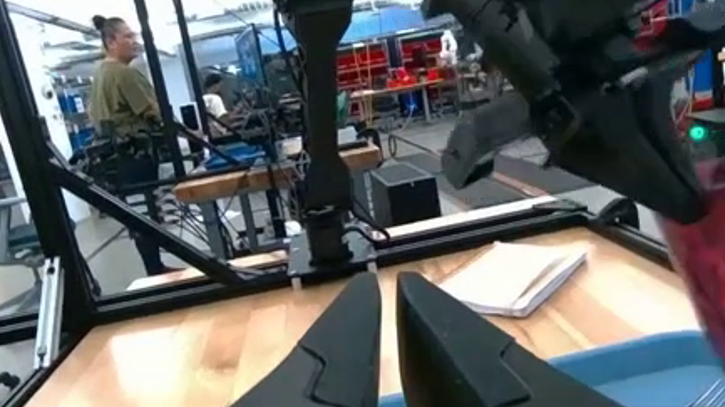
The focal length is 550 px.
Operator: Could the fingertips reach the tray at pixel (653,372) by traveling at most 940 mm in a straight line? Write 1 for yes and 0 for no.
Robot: 1
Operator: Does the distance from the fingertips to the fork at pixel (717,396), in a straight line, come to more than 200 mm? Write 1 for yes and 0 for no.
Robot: 1
